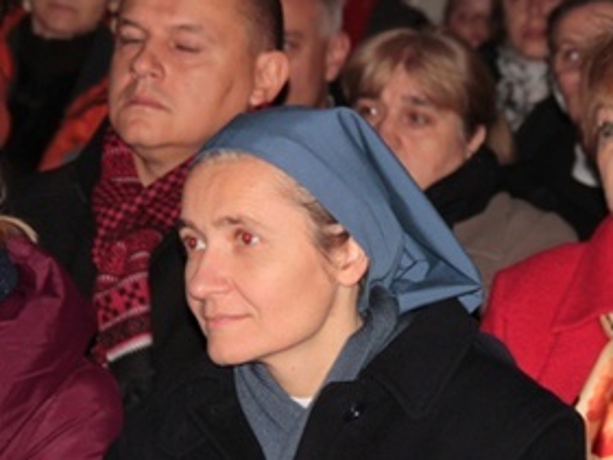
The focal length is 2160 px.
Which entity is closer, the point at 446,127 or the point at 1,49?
the point at 446,127

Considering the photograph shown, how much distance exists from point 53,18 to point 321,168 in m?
3.26

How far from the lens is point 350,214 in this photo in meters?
3.03

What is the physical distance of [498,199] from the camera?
15.8 feet

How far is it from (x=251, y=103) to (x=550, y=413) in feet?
5.54

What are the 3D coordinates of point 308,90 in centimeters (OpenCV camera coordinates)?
(1, -34, 521)

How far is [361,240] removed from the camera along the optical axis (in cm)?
304

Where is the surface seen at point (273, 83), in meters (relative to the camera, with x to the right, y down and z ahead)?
(-0.07, -0.30, 4.51)

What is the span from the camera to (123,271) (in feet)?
13.9

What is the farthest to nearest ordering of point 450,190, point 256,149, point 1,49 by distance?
point 1,49 > point 450,190 > point 256,149

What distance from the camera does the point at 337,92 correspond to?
583 centimetres

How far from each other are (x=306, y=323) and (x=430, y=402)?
208 millimetres

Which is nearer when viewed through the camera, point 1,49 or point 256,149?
point 256,149

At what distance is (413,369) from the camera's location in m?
2.99

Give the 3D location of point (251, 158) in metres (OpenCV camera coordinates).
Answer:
(-0.08, -0.10, 3.04)

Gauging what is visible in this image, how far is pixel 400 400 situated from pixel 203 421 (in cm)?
30

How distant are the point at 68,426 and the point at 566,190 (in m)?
2.59

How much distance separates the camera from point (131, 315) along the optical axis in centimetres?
420

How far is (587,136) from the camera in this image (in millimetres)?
3990

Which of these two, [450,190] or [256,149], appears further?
[450,190]

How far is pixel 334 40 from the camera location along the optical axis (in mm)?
5368

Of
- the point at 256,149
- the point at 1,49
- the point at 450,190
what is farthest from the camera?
the point at 1,49

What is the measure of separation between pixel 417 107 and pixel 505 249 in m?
0.41
